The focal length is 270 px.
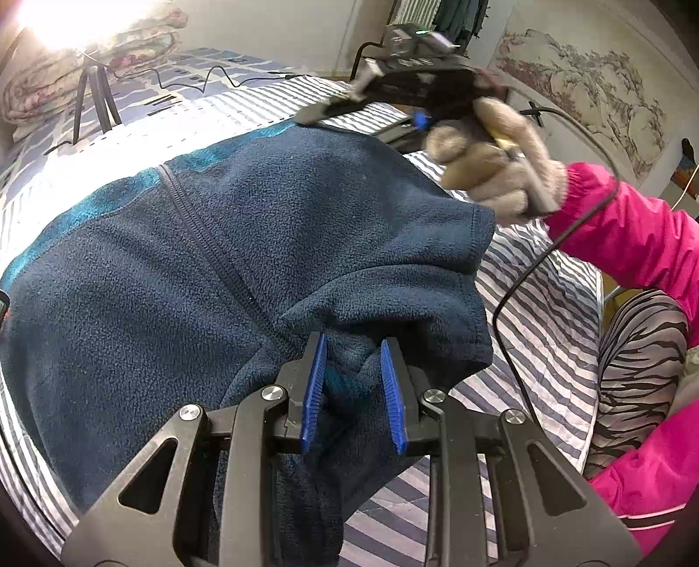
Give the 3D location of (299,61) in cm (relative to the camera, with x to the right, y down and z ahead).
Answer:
(-38.0, -167.7, 152.0)

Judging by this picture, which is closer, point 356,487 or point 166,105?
point 356,487

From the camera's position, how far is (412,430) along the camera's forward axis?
6.6 centimetres

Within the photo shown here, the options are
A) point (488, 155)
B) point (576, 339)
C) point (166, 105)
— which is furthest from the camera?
point (166, 105)

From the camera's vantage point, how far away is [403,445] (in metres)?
0.06

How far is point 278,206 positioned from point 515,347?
22.4cm

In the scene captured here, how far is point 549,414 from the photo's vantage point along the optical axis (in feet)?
0.57

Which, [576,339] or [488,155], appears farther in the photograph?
[576,339]

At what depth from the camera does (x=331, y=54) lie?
163.1cm

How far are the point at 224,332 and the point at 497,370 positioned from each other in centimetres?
20.0

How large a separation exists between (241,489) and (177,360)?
82mm

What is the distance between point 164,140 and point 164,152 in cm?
4.3

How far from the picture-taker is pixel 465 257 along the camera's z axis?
4.92 inches

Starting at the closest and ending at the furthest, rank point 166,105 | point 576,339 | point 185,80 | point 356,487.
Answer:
point 356,487
point 576,339
point 166,105
point 185,80

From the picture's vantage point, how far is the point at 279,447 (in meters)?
0.06

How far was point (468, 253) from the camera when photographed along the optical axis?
12.5cm

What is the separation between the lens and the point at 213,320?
11.5cm

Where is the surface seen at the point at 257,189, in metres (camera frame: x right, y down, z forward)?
(-0.051, -0.052, 0.138)

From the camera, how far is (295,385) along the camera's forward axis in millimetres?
82

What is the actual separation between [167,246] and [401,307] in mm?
124

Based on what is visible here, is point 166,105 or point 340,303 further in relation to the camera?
point 166,105

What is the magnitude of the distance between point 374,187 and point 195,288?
4.46 inches

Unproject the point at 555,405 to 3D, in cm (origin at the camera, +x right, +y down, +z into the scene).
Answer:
(19.3, 11.7, 18.1)
